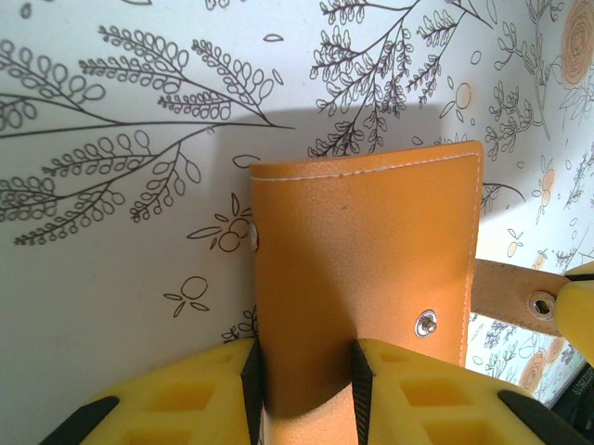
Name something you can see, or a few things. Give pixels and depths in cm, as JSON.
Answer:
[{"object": "orange cover", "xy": [371, 250], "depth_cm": 8.8}]

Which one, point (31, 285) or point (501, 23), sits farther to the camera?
point (501, 23)

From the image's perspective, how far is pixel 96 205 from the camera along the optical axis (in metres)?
0.066

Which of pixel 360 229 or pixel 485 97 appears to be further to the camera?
pixel 485 97

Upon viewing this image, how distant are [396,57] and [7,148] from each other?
3.68 inches

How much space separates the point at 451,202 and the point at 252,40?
0.068 meters

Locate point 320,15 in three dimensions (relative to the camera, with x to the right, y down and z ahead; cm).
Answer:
(0.5, -4.9, 8.5)

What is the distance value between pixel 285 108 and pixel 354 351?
0.198 feet

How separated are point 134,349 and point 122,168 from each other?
3.8cm

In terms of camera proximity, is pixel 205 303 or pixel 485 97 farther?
pixel 485 97

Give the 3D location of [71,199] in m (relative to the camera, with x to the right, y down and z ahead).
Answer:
(-0.040, -0.004, 0.063)

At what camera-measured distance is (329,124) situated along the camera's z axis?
93 mm

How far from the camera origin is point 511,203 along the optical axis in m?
0.165

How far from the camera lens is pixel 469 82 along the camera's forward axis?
0.125 m

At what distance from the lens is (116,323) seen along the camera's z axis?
0.073 meters

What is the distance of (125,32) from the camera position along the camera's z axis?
0.205ft

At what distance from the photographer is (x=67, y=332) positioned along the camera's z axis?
68mm

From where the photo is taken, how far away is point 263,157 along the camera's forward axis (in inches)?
3.31
